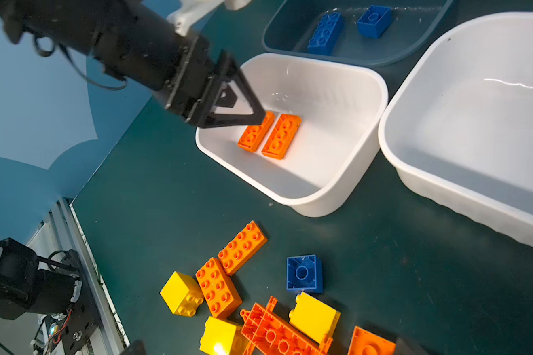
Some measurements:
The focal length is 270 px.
Avoiding the small blue brick at (373,22): gripper up or down in frame? Answer: down
Moving the gripper left: does that take it away from the small blue brick at (373,22)? (Y/N) Answer: Y
The small blue brick at (373,22): which way does the small yellow square plastic brick at (182,293) have to move to get there, right or left? Answer: right
Assuming the small blue brick at (373,22) stays put, should the small yellow square plastic brick at (182,293) be carried down or up in the picture to reach it? Answer: up
